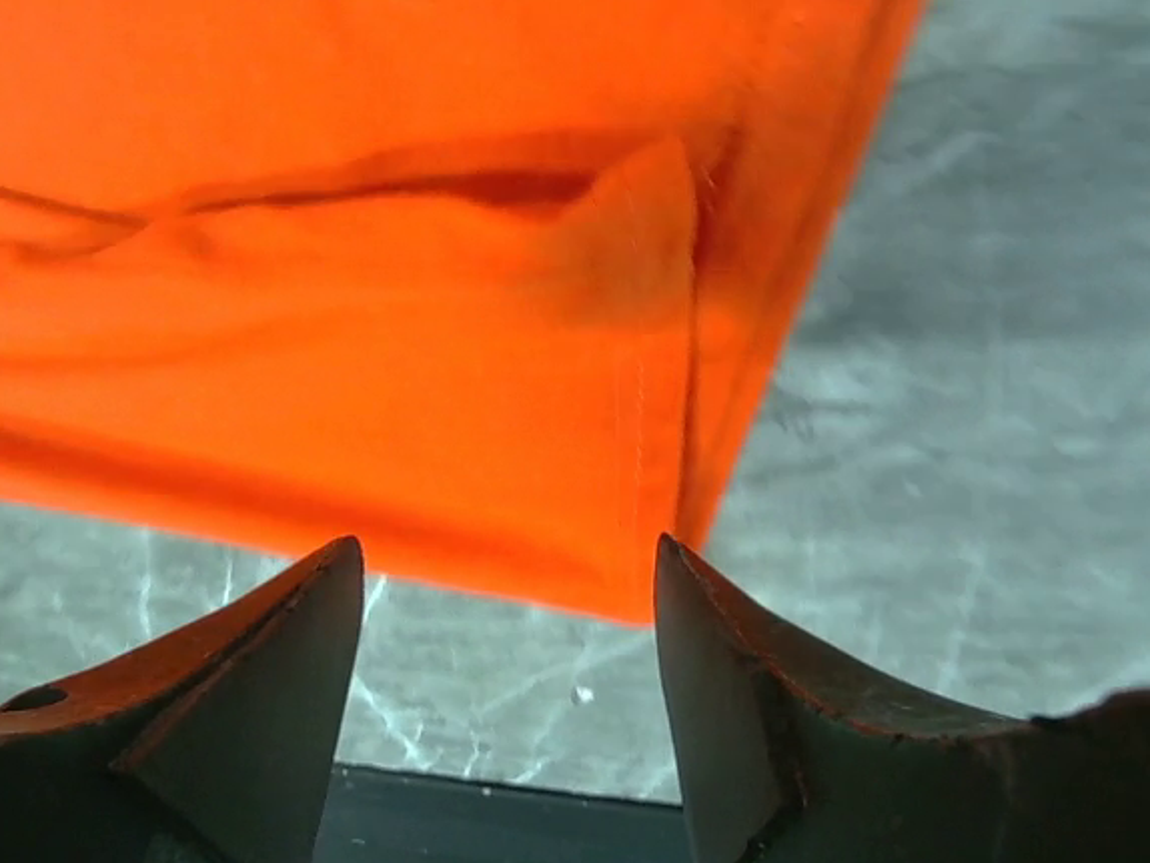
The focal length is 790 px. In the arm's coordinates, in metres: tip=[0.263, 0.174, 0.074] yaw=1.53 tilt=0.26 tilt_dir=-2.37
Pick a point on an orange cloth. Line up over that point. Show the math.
Orange cloth: pixel (429, 271)
Where the gripper would land: (558, 386)
Offset right in the image ≈ -0.027 m
Offset up in the image ≈ 0.032 m
Image right, in the arm's axes = (cos(yaw), sin(yaw)) = (cos(1.53), sin(1.53)) = (0.041, 0.999)
Image up, in the arm's axes = (-sin(yaw), cos(yaw)) = (-0.999, 0.041)
Move = offset right × image right + offset up × image up = -0.027 × (0.041, 0.999) + 0.032 × (-0.999, 0.041) = (-0.033, -0.026) m
Target = tip + move = (0.263, 0.174) + (-0.033, -0.026) = (0.230, 0.148) m
Length of the move = √((-0.033)² + (-0.026)²) = 0.042 m
Lined up to begin with (within 0.02 m)? 0.042 ≥ 0.02, so no
